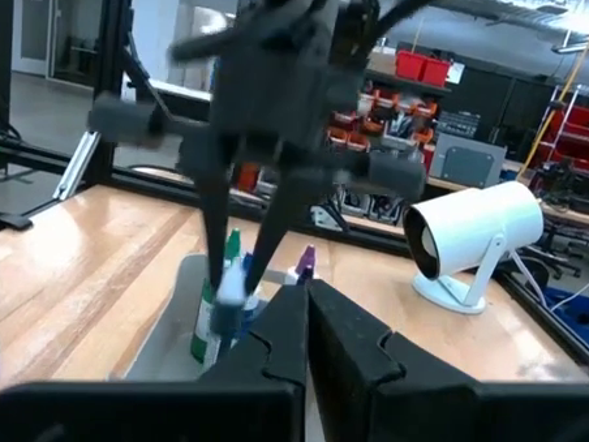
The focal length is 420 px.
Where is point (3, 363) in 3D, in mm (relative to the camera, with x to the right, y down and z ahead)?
(-220, 107, 302)

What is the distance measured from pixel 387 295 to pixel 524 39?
14.356 ft

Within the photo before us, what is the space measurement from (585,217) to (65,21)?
15.527 feet

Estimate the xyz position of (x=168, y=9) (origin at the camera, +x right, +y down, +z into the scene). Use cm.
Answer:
(-130.3, -218.0, 428.6)

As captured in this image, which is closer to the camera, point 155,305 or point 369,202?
point 155,305

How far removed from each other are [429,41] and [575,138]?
1577mm

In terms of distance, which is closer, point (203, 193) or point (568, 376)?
point (203, 193)

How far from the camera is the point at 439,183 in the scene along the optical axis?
2.24m

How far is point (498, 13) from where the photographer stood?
402.1cm

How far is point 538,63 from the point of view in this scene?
4089 millimetres

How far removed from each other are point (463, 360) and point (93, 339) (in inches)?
15.01

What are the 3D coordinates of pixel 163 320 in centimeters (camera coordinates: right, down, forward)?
(-10.6, 8.0, 33.3)

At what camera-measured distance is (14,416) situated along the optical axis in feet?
0.11

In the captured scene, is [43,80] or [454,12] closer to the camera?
[454,12]

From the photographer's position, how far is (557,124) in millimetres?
3722

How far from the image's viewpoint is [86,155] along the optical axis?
0.67 meters

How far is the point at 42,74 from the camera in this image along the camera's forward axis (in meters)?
4.47

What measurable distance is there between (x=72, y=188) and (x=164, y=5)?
4.35 m

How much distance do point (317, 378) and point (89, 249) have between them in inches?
19.07

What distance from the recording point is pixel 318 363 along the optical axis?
8.8cm

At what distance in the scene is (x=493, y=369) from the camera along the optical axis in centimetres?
47.4

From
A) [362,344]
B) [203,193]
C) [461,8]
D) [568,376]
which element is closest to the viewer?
[362,344]

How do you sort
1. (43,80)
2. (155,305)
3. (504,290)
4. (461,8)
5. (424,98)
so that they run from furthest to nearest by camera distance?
(43,80) → (461,8) → (424,98) → (504,290) → (155,305)
